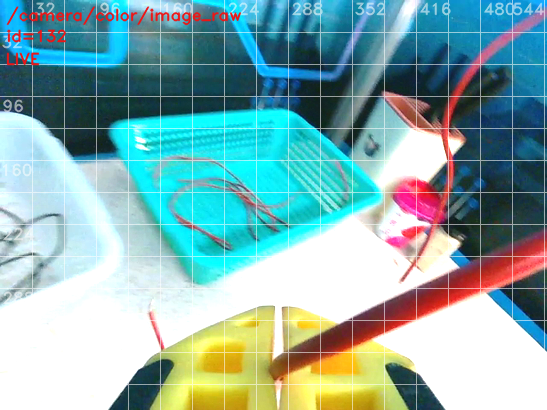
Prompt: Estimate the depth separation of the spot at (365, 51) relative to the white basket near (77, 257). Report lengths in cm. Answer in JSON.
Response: {"answer_cm": 40.4}

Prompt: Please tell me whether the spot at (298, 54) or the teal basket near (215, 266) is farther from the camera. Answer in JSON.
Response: {"answer": "spot at (298, 54)"}

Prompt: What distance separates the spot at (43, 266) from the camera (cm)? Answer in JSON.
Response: {"answer_cm": 37.5}

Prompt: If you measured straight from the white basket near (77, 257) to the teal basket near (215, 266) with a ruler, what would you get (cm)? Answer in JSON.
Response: {"answer_cm": 14.6}

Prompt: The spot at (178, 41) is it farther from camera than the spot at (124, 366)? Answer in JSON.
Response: {"answer": true}

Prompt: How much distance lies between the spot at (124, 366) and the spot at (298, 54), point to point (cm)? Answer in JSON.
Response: {"answer_cm": 59.0}

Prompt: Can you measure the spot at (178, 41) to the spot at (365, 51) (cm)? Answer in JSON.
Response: {"answer_cm": 44.4}

